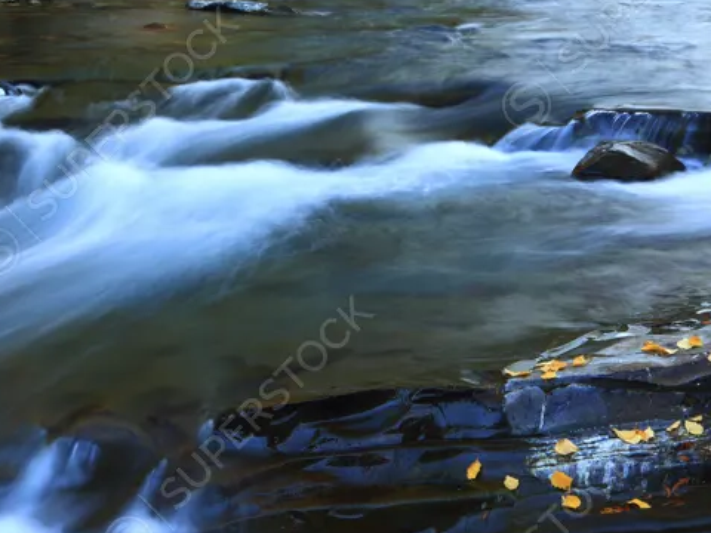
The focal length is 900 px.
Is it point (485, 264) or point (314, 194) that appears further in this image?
point (314, 194)

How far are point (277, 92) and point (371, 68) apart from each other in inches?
51.6

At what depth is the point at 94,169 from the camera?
709 centimetres

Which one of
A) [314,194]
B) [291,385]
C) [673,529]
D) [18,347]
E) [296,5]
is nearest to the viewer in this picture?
[673,529]

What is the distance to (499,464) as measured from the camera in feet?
10.3

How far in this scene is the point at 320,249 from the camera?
5.59 metres

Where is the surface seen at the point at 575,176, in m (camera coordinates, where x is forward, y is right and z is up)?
(6.71, 1.55, 0.66)

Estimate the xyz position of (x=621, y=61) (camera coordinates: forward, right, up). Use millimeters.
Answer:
(9944, 2812, 2212)

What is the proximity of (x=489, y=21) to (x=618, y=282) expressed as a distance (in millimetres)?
8783

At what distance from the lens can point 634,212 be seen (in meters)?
6.01

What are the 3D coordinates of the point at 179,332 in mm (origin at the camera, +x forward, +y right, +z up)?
(4579, -898, -334)

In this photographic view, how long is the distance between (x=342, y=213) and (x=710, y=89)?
162 inches

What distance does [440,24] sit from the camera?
12621 millimetres

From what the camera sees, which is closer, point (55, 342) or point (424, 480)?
point (424, 480)

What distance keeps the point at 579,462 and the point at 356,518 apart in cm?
75

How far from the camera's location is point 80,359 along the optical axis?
4.35m

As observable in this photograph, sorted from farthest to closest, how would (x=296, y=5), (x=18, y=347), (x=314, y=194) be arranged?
(x=296, y=5), (x=314, y=194), (x=18, y=347)

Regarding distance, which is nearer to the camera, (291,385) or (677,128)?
(291,385)

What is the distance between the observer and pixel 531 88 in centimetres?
875

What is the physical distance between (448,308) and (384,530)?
1696 mm

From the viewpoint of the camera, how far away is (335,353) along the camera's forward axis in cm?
408

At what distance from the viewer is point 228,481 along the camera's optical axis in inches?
126

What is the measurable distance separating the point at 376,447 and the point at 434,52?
8.09 m
